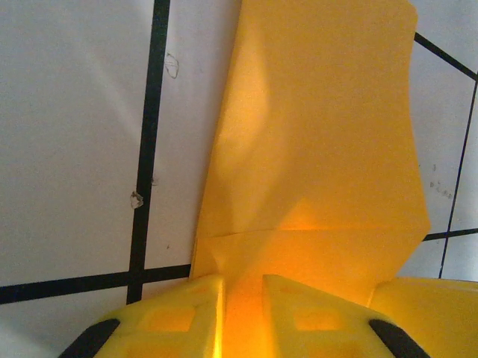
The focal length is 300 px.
Aligning the claw with the orange-yellow paper sheet at <314, 203> in the gripper's frame takes 2.8 centimeters to the right and 1.5 centimeters up.
The forward offset of the orange-yellow paper sheet at <314, 203> from the gripper's fingertips along the tool axis is 2.8 centimeters.
